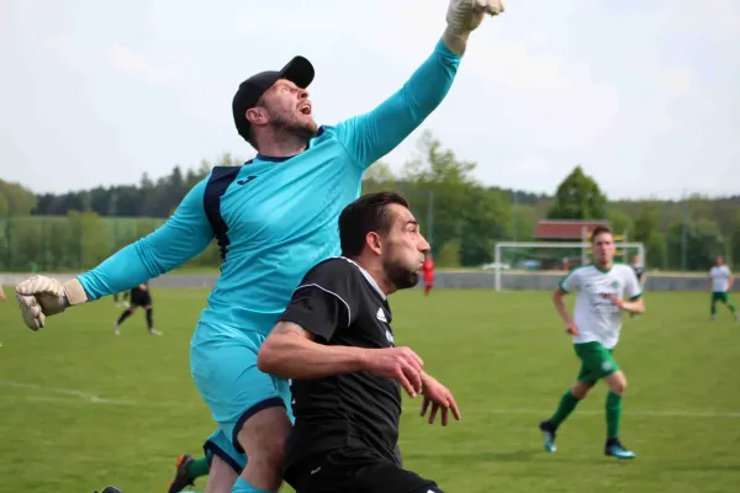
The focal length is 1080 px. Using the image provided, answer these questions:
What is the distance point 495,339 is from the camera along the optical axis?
77.9ft

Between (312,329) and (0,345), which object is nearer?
(312,329)

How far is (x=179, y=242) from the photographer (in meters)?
5.23

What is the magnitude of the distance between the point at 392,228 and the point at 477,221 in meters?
57.8

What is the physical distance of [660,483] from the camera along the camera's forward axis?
8953 mm

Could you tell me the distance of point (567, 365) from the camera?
18.6 metres

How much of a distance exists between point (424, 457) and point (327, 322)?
20.8 feet

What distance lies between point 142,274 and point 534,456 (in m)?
5.84

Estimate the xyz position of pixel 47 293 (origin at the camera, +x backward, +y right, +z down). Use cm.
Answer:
(-504, -151, 22)

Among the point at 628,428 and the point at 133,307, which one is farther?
the point at 133,307

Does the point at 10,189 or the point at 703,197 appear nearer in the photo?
the point at 703,197

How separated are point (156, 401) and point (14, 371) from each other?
4648 mm

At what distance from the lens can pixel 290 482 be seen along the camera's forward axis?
423cm

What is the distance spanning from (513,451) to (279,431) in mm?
6219

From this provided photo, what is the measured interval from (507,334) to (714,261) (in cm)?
3102

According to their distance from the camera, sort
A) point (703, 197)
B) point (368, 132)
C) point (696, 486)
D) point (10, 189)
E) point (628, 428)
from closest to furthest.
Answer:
point (368, 132)
point (696, 486)
point (628, 428)
point (703, 197)
point (10, 189)

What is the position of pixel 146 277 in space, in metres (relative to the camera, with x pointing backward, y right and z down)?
(-5.30, -1.10, 0.15)

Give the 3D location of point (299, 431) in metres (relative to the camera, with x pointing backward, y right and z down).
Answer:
(-4.11, -0.27, 0.71)

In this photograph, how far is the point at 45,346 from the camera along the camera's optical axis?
22.0m

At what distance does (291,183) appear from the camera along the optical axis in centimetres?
496

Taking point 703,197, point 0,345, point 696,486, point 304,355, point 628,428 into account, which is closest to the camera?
point 304,355

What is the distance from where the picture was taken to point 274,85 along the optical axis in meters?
5.16

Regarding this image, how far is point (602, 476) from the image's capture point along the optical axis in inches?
363
